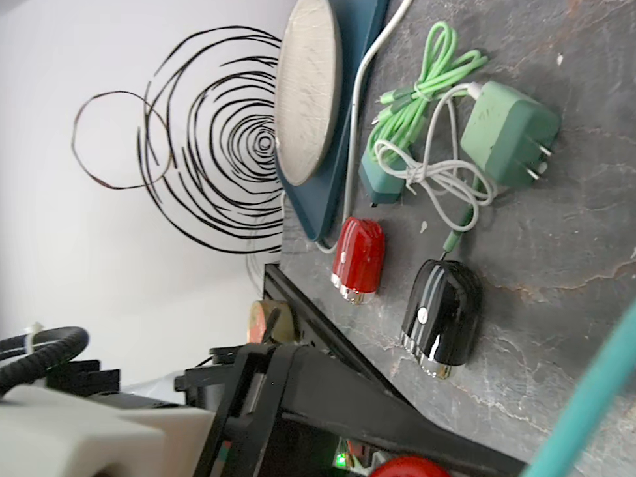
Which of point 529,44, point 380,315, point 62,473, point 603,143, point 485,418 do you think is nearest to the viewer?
point 62,473

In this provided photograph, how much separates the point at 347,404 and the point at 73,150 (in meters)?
0.629

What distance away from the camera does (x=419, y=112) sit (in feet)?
1.003

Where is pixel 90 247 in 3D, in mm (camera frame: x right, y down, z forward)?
(-304, 15, 677)

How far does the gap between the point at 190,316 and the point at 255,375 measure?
2.032 ft

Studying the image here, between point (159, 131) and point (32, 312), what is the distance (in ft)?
0.932

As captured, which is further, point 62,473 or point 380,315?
point 380,315

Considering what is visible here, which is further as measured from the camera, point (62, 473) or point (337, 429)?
point (337, 429)

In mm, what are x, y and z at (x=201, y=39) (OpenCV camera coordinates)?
(-153, -257, 671)

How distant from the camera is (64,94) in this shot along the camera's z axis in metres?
0.634

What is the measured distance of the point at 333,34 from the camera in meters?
0.448

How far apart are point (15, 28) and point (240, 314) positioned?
44.3 centimetres

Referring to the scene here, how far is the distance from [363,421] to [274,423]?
28 mm

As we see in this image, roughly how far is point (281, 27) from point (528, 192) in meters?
0.556

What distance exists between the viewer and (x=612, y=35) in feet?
0.638

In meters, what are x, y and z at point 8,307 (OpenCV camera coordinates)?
(-0.396, 0.088, 0.659)

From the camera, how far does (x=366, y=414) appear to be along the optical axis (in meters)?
0.123

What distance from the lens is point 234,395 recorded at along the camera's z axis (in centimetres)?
14.7

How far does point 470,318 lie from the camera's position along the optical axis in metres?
0.264

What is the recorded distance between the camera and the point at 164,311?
72.6 centimetres

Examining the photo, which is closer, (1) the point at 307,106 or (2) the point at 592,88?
(2) the point at 592,88

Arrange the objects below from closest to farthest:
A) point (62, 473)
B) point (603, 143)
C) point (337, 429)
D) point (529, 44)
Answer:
1. point (62, 473)
2. point (337, 429)
3. point (603, 143)
4. point (529, 44)

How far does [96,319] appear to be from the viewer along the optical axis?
0.696 metres
